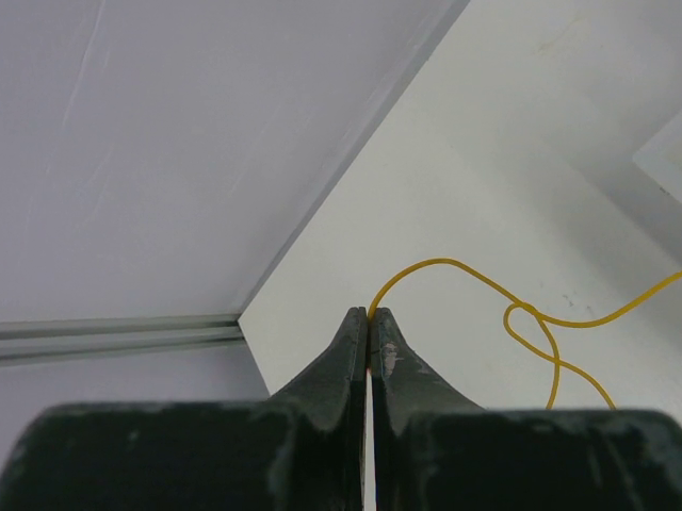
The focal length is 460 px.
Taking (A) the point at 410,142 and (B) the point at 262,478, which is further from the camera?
(A) the point at 410,142

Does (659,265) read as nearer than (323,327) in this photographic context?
Yes

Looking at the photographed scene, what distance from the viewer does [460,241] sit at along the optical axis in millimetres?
372

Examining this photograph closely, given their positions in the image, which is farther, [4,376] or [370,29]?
[4,376]

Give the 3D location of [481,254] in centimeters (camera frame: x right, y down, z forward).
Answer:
(11.2, 0.0, 35.8)

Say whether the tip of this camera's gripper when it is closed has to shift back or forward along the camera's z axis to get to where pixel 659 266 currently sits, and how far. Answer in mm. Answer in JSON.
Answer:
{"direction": "forward", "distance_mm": 121}

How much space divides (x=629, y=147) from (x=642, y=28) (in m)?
0.079

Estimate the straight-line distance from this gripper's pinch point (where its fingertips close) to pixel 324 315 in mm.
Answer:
336

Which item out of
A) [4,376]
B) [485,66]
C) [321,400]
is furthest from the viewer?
[4,376]

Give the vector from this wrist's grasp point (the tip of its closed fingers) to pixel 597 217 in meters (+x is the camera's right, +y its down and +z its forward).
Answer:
(0.164, -0.045, 0.149)

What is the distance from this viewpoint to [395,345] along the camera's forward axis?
0.346 feet

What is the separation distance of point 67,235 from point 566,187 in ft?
1.336

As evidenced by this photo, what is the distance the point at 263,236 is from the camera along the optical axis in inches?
20.89

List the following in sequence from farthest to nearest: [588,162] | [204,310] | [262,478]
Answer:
1. [204,310]
2. [588,162]
3. [262,478]

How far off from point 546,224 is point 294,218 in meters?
0.288

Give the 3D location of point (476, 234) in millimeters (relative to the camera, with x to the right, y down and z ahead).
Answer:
(109, -17, 362)

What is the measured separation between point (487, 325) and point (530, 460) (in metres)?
0.339

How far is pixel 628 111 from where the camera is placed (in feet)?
0.944

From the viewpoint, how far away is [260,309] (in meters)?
0.561

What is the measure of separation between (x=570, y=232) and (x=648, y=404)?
12.0 cm

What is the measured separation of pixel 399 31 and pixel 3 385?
481mm

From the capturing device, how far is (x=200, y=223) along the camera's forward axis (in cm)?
47.3

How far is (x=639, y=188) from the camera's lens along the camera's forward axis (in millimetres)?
280

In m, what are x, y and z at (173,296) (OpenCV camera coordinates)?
(-0.190, 0.047, 0.539)

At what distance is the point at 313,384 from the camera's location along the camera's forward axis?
8.5 cm

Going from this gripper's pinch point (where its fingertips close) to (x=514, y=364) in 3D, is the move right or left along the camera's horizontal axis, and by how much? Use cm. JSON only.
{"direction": "right", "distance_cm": 11.9}

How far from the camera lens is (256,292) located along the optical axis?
23.02 inches
